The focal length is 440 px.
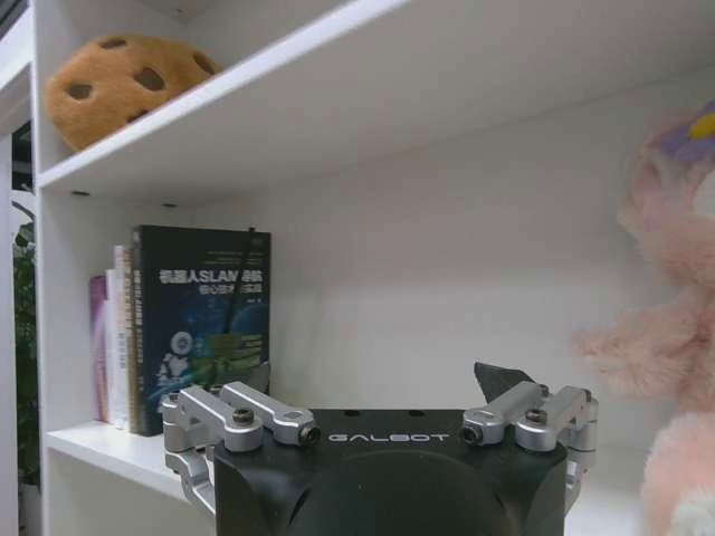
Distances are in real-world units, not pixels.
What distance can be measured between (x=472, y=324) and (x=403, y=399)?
134 mm

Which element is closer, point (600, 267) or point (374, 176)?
point (600, 267)

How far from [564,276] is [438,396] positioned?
201 mm

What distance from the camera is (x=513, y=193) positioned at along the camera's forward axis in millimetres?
461

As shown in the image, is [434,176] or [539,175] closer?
[539,175]

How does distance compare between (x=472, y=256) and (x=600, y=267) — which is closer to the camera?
(x=600, y=267)

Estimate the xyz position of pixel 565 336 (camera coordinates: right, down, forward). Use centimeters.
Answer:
(21.2, 6.4, 42.9)

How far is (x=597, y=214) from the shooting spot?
40.9 centimetres

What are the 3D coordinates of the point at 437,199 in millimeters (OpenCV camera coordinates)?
(102, -86, 517)

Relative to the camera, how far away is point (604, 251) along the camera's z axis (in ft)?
1.332

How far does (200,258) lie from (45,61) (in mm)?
332

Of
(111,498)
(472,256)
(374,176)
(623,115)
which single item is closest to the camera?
(623,115)

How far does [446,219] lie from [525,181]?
0.317 ft

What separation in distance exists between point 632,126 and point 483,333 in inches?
9.69

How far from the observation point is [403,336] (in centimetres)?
54.8

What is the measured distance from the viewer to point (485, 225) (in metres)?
0.481

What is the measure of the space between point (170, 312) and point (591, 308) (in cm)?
49.0

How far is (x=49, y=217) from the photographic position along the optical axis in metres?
0.628

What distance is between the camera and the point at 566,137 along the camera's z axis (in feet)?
1.405

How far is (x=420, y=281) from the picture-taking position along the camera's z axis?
0.533 m

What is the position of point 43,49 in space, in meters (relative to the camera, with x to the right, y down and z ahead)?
(-0.410, -0.297, 0.576)

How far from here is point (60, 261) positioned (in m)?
0.634

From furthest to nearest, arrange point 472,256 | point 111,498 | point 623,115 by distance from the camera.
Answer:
1. point 111,498
2. point 472,256
3. point 623,115
